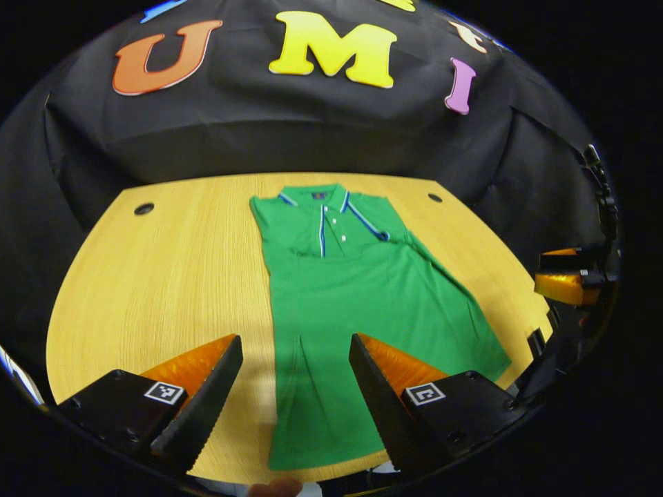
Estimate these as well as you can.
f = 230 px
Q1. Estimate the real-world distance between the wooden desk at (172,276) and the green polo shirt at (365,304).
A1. Approximately 28 cm.

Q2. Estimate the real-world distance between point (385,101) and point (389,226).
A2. Approximately 43 cm.

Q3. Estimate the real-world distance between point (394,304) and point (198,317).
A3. Approximately 26 cm.

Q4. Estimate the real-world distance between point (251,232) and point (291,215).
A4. Approximately 9 cm.

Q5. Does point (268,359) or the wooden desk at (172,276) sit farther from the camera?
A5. The wooden desk at (172,276).

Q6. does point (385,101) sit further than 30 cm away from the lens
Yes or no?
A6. Yes.

